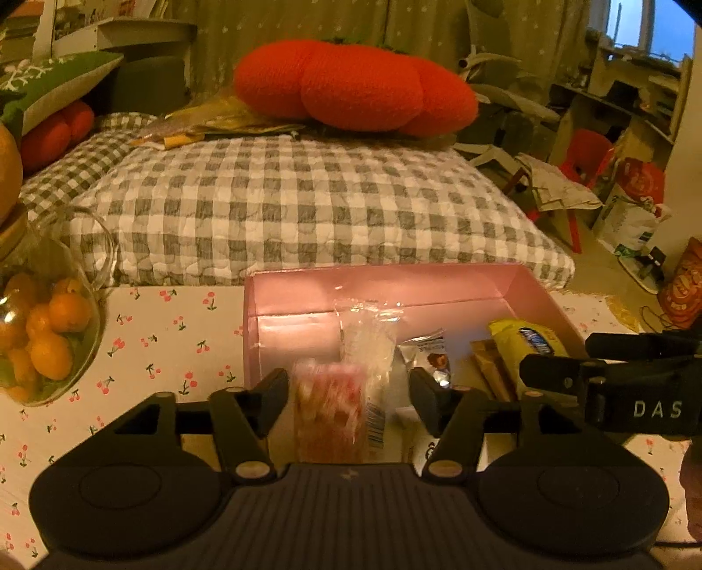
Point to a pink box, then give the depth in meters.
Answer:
[438,280], 0.281 meters

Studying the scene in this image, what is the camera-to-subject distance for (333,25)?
1306mm

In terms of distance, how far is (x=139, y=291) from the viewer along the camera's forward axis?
259mm

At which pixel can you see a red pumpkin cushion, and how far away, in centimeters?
(355, 88), 31.0 centimeters

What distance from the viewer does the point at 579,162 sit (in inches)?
42.19

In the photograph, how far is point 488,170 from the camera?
65.89 inches

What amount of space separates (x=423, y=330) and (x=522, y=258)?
0.162 m

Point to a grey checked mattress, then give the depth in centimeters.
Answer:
(306, 205), 28.5 centimeters

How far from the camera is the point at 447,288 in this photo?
28.9cm

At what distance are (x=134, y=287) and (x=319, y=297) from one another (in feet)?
0.586

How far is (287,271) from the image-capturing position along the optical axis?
236 millimetres

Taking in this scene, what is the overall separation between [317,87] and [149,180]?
0.208 meters

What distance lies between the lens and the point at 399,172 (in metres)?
0.333

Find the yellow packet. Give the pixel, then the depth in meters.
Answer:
(526, 346), 0.209 meters

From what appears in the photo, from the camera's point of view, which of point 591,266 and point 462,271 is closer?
point 462,271

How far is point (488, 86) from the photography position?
4.226ft

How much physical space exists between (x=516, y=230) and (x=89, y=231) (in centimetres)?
44.4

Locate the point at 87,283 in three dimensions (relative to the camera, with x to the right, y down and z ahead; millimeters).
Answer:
(-224, -12, 215)

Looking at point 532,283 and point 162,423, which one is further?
point 532,283

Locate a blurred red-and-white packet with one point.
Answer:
(329, 416)

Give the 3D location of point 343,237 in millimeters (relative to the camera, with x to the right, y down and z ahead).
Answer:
(-4, -54, 288)

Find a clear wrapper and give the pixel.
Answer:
(373, 342)

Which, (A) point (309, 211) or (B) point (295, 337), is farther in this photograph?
(A) point (309, 211)
